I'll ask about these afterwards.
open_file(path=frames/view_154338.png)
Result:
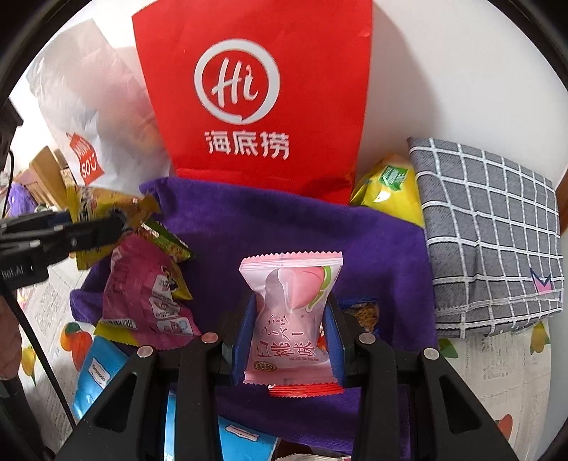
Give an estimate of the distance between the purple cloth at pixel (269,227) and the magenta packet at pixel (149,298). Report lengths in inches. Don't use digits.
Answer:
Six inches
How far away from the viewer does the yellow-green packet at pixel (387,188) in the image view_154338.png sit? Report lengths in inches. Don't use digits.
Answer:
Nine inches
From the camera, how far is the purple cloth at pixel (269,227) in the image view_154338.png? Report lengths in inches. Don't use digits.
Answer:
Nine inches
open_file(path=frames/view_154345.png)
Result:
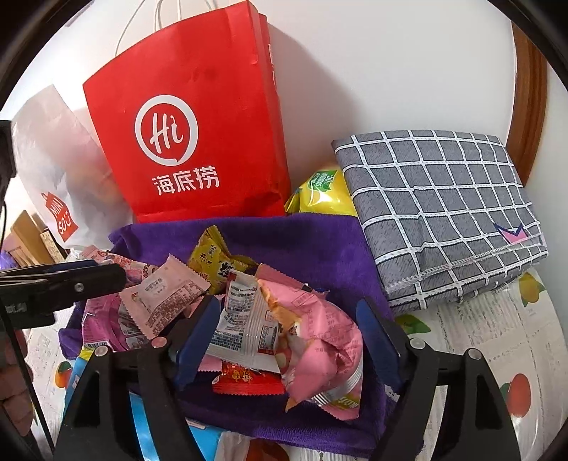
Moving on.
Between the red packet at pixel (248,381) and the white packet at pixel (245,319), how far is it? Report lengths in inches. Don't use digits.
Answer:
Two inches
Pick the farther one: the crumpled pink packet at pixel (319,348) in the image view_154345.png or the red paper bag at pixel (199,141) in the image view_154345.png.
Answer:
The red paper bag
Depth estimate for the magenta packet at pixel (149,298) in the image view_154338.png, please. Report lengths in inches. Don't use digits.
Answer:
Five inches
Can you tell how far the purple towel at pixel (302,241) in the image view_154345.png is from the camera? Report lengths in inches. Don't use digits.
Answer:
Nine inches
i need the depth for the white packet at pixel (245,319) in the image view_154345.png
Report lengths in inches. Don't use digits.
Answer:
Six inches
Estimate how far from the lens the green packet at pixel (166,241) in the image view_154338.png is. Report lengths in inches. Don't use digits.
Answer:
Seven inches
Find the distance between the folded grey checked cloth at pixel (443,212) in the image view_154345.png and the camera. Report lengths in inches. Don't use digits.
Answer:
Eight inches
